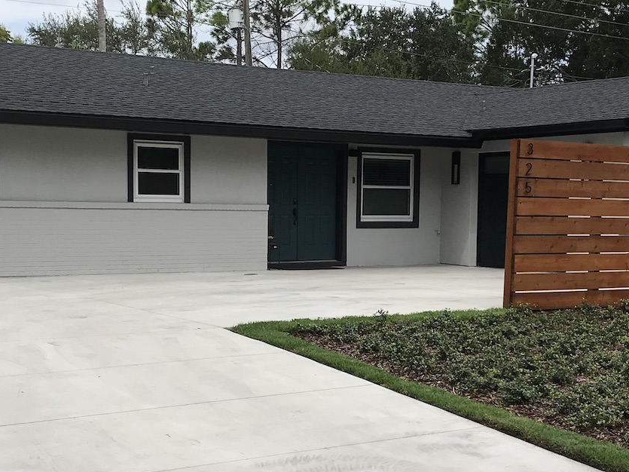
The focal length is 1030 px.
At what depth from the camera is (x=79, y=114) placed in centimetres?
1621

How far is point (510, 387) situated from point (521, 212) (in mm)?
4606

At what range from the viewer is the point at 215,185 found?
18.3m

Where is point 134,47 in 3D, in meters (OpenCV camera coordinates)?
(-8.57, -8.89, 49.62)

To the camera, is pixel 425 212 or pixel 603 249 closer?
pixel 603 249

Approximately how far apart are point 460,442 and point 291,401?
1444mm

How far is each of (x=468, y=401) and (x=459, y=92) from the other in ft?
58.8

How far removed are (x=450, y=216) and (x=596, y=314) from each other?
9686 mm

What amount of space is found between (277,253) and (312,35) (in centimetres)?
3396

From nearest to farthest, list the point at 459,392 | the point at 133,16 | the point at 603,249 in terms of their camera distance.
the point at 459,392, the point at 603,249, the point at 133,16

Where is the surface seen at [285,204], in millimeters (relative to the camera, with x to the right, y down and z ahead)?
(-563, -585, 19705)

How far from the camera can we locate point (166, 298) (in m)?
13.0

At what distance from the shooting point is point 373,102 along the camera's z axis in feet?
71.5

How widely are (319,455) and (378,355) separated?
2.90m

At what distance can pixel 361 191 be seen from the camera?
803 inches

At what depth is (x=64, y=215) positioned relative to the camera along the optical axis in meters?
16.7

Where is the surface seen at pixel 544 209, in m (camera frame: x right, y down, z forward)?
(2.67, -0.29, 12.17)

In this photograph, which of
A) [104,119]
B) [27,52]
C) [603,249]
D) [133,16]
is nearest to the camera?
[603,249]

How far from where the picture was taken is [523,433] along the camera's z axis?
21.9ft

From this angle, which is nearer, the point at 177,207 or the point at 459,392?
the point at 459,392

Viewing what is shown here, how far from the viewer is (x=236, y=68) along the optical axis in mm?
22420

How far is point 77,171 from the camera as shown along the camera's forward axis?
1699cm

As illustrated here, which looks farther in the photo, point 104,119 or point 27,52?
point 27,52
